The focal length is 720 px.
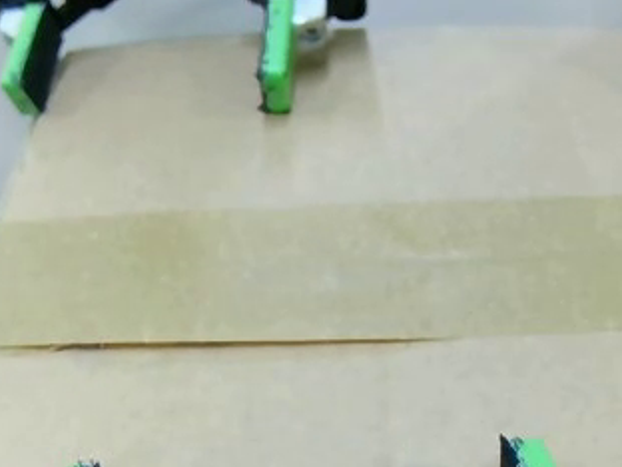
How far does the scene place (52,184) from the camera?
22.6cm

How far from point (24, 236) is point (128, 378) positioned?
0.217ft

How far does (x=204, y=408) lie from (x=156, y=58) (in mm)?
165

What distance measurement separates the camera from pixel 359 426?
15.9 cm

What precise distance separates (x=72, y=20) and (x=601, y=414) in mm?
244

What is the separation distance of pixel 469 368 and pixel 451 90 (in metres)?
0.119

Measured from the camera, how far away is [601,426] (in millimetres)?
155

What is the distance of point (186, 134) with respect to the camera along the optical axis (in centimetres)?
24.2

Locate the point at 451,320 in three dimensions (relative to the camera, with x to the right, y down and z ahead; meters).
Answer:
(0.035, 0.021, 0.179)

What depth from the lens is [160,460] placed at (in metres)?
0.154

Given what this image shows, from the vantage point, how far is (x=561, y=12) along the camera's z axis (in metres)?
0.510

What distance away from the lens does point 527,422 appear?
15.7cm

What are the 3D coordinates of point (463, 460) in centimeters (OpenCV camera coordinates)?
(3.4, 4.9, 15.2)

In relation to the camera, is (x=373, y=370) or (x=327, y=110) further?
(x=327, y=110)

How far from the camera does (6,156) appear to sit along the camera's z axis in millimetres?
407

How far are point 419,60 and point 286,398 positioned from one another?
15.6 centimetres

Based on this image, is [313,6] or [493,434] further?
[313,6]

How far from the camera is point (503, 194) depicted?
0.698ft

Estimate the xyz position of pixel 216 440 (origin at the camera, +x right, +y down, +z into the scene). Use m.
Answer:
(-0.021, 0.046, 0.157)

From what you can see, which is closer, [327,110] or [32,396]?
[32,396]
